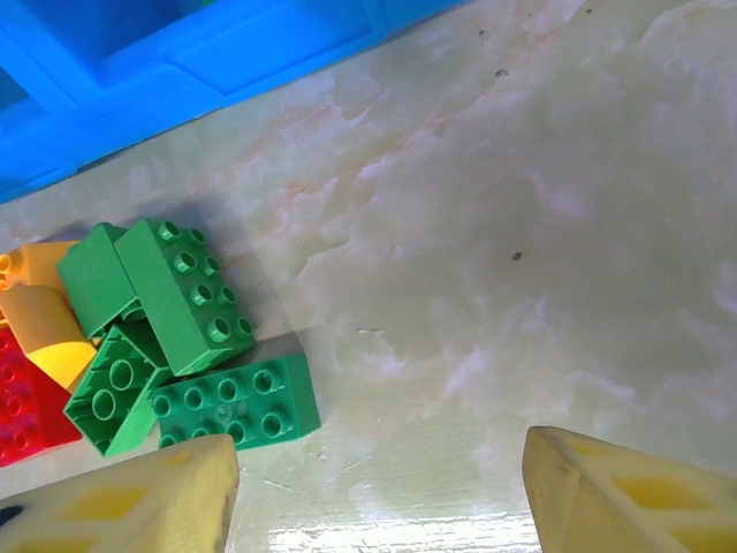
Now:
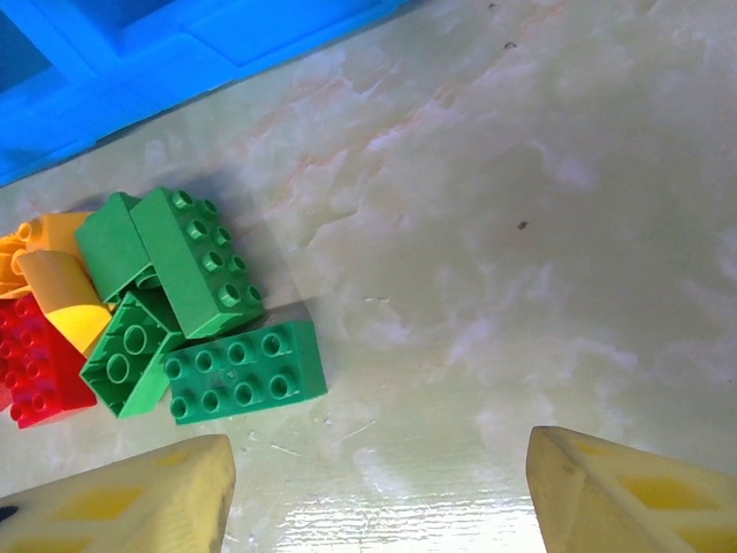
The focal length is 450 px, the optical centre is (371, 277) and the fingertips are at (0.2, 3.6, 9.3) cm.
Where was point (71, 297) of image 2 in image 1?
[53, 333]
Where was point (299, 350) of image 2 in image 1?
[292, 385]
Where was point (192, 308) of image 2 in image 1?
[180, 343]
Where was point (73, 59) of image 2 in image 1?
[51, 91]
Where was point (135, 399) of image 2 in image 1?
[122, 436]
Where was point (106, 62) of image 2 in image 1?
[86, 94]
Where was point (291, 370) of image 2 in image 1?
[284, 407]
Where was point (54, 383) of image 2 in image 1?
[37, 419]
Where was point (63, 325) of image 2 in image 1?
[46, 362]
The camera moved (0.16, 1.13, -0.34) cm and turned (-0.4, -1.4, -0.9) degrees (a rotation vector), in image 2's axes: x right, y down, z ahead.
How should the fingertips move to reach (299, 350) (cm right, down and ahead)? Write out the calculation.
Match in image 1: (292, 385)
Lens distortion: small
Without the rotation = (292, 385) rotated by (0.4, 1.4, 0.9) degrees = (302, 380)
Shift in y = 380 - 350 = 30 px
Pixels from centre = 380 - 277 = 103 px
Depth = (focal length * move down - pixels from centre * move ahead) / shift = (450 * 1.13 - 103 * (-0.34)) / 30 = (508.5 - (-35.02)) / 30 = 543.52 / 30 = 18.1 cm
Right of the camera = (x - centre x) * depth / focal length = (299 - 371) * 18.1 / 450 = -2.9 cm
Down from the camera = (y - centre y) * depth / focal length = (350 - 277) * 18.1 / 450 = 2.9 cm
Offset = (right, down, depth) - fingertips = (-2.9, 2.9, 18.1) - (0.2, 3.6, 9.3) = (-3.1, -0.7, 8.8) cm
Between the fingers? no
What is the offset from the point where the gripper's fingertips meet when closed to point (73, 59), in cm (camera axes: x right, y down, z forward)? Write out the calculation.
Match in image 1: (51, 91)
Lens distortion: small
Without the rotation = (51, 91) rotated by (0.4, 1.4, 0.9) degrees = (69, 86)
Shift in y = 86 - 59 = 27 px
Pixels from centre = 86 - 277 = -191 px
Depth = (focal length * move down - pixels from centre * move ahead) / shift = (450 * 1.13 - (-191) * (-0.34)) / 27 = (508.5 - 64.94) / 27 = 443.56 / 27 = 16.4 cm
Right of the camera ~ -11.0 cm
Down from the camera ~ -8.1 cm
Offset = (right, down, depth) - fingertips = (-11.0, -8.1, 16.4) - (0.2, 3.6, 9.3) = (-11.2, -11.7, 7.1) cm
Between the fingers? no
